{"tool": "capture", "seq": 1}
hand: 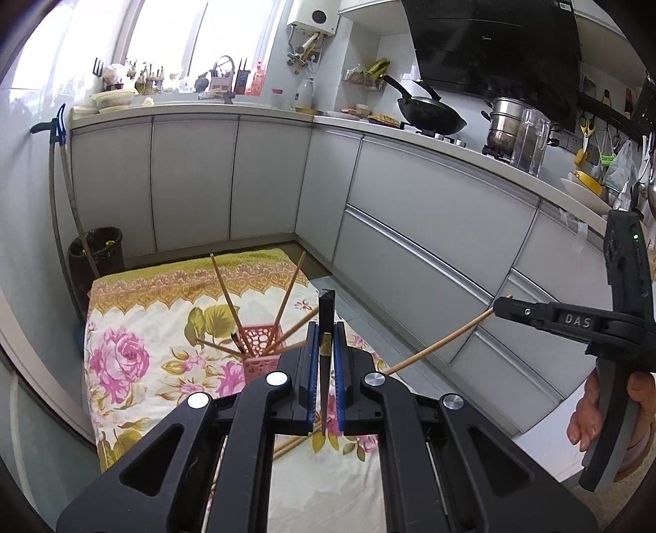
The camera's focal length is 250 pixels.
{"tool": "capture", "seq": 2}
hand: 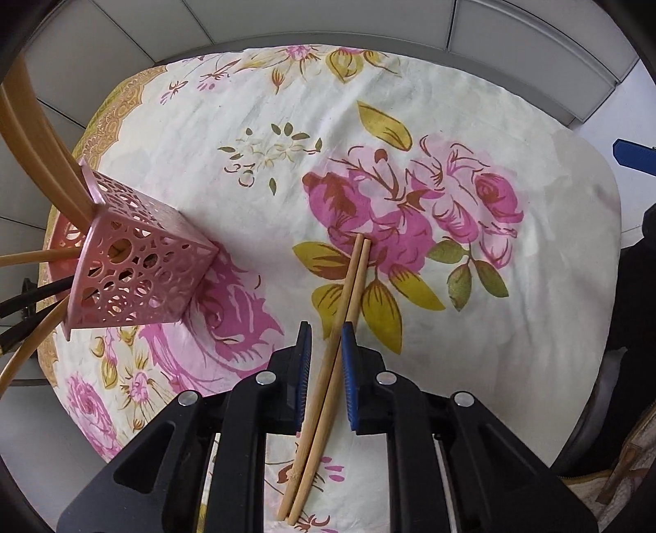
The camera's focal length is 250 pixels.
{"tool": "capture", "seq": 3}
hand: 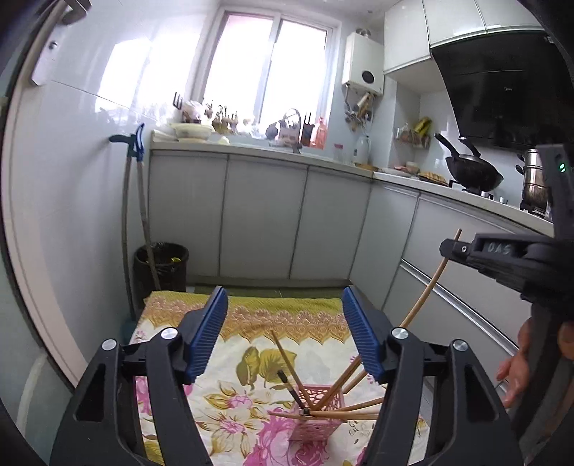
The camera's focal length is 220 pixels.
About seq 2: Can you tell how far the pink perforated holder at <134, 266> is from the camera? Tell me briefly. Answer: 103 mm from the camera.
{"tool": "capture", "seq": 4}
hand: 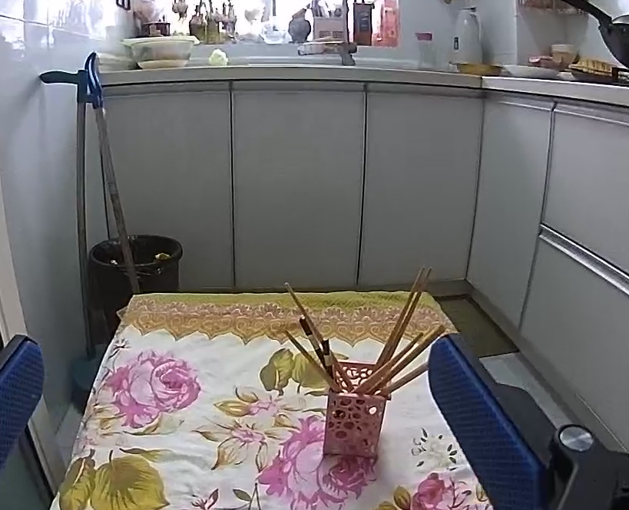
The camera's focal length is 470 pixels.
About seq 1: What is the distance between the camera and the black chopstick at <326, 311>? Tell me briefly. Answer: Roughly 118 mm.
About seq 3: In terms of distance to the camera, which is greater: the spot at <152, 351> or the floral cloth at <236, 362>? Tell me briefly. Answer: The floral cloth at <236, 362> is further away.
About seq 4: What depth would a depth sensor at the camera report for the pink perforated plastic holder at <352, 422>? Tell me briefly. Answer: About 544 mm from the camera.
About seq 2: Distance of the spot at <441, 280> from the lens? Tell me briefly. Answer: Around 140 mm.
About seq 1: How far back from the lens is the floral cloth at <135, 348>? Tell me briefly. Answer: It's roughly 378 mm from the lens.
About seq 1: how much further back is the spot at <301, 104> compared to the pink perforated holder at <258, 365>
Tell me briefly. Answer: Roughly 1110 mm farther from the camera.
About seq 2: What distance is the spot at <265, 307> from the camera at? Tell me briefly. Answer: I'd estimate 158 mm.
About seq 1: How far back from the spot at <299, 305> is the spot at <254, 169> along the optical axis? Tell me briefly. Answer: The spot at <254, 169> is farther by 534 mm.
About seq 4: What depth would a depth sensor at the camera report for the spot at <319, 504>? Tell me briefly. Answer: I'd estimate 485 mm.
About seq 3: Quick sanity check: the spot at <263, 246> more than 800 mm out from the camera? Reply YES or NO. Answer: YES
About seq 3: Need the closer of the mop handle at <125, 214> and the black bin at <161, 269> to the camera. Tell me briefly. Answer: That would be the mop handle.
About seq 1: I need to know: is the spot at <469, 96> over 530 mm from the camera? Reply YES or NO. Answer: YES
